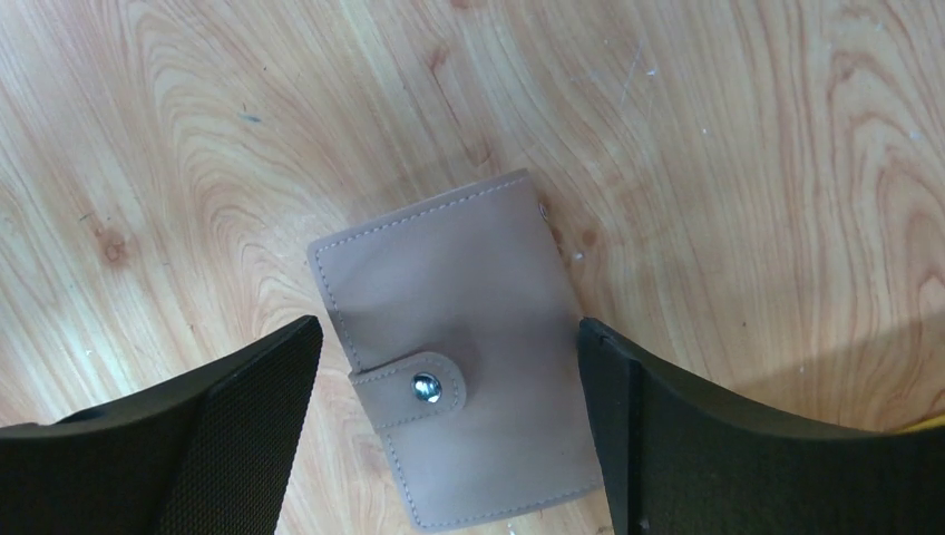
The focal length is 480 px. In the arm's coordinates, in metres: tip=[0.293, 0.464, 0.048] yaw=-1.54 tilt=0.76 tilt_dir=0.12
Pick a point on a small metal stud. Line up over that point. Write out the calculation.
Small metal stud: pixel (428, 390)
Spot straight below the gripper: (448, 327)
Error right in the picture ≈ -0.007 m
Error up in the picture ≈ -0.019 m
Picture right, in the arm's axes = (cos(yaw), sin(yaw)) = (cos(-1.54), sin(-1.54)) = (0.031, -1.000)
Picture up, in the arm's axes = (-sin(yaw), cos(yaw)) = (1.000, 0.031)
Move = error right * picture right + error up * picture up = -0.007 * (0.031, -1.000) + (-0.019) * (1.000, 0.031) = (-0.019, 0.006) m
New position = tip + move = (0.293, 0.464) + (-0.019, 0.006) = (0.274, 0.470) m
Distance to move = sqrt((-0.019)^2 + 0.006^2) = 0.01992 m
Already lined up (within 0.02 m)? 0.01992 < 0.02, so yes
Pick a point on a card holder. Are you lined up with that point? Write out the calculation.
Card holder: pixel (444, 284)
Spot straight below the gripper: (448, 327)
Error right in the picture ≈ -0.002 m
Error up in the picture ≈ 0.014 m
Picture right, in the arm's axes = (cos(yaw), sin(yaw)) = (cos(-1.54), sin(-1.54)) = (0.031, -1.000)
Picture up, in the arm's axes = (-sin(yaw), cos(yaw)) = (1.000, 0.031)
Move = error right * picture right + error up * picture up = -0.002 * (0.031, -1.000) + 0.014 * (1.000, 0.031) = (0.014, 0.002) m
New position = tip + move = (0.293, 0.464) + (0.014, 0.002) = (0.307, 0.466) m
Distance to move = sqrt(0.014^2 + 0.002^2) = 0.014 m
Lined up (within 0.02 m)? 0.014 < 0.02, so yes
